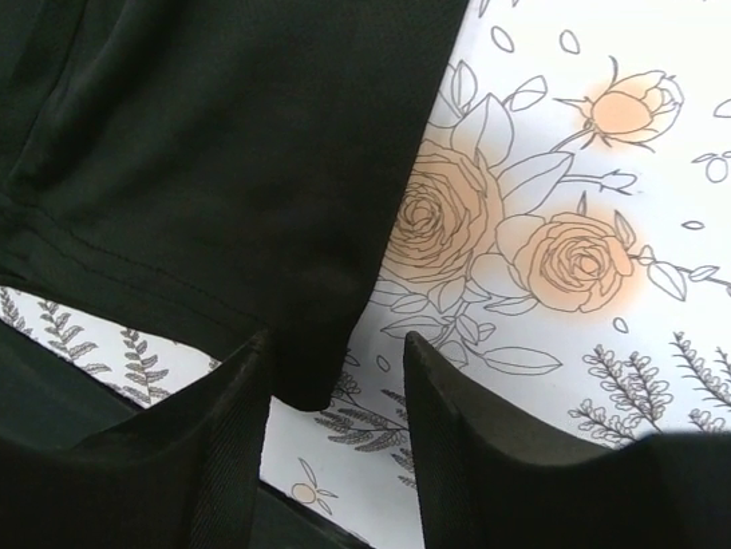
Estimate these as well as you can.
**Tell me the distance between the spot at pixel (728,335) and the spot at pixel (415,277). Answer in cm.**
~7.9 cm

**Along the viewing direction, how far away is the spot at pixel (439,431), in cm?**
~8.7 cm

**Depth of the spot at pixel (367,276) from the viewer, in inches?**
~6.0 in

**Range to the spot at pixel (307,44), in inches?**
~5.4 in

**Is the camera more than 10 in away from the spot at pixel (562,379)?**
no

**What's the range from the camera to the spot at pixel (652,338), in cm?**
~13.8 cm

